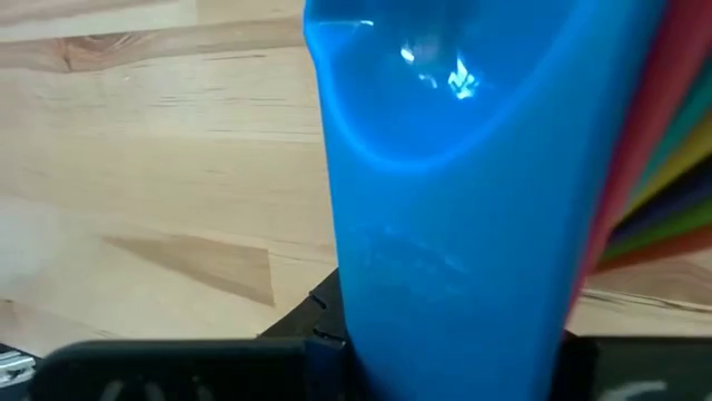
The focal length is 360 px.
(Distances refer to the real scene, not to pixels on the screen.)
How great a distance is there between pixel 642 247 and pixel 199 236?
0.180 meters

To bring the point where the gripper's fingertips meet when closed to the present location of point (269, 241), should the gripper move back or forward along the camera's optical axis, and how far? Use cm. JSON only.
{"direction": "forward", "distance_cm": 5.3}

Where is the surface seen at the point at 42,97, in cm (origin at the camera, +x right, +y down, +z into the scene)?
(-16.6, -5.4, 18.5)

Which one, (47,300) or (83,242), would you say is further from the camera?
(47,300)

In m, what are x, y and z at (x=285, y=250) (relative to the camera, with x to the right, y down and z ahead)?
(-0.034, 0.022, 0.161)

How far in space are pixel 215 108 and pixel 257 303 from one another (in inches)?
3.72

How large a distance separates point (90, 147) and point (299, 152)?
124mm

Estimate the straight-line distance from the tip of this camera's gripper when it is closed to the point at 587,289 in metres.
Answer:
0.067

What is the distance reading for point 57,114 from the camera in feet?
0.607

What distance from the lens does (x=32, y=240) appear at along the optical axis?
0.768 ft

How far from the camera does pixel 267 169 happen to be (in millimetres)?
150

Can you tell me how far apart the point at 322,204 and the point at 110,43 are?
119mm

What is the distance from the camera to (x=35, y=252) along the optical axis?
0.238m

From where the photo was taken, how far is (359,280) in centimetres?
6.1

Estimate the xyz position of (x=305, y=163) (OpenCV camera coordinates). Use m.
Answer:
(-0.023, -0.015, 0.143)

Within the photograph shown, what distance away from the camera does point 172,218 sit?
0.590ft

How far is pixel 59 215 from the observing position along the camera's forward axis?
215 mm

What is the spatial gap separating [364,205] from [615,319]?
0.370 ft

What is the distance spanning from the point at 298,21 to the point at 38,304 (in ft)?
0.947

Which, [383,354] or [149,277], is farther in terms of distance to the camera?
[149,277]

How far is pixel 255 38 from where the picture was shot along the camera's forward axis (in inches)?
5.22

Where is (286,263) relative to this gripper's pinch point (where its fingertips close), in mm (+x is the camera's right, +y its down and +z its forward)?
(-45, 10, 54)

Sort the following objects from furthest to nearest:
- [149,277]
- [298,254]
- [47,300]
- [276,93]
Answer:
[47,300] > [149,277] > [298,254] > [276,93]

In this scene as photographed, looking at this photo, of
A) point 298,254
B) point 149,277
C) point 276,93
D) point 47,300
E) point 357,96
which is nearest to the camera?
point 357,96

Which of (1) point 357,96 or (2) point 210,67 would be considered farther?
(2) point 210,67

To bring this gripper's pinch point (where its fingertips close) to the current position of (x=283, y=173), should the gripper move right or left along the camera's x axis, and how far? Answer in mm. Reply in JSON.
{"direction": "left", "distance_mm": 43}

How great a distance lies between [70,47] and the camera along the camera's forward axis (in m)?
0.166
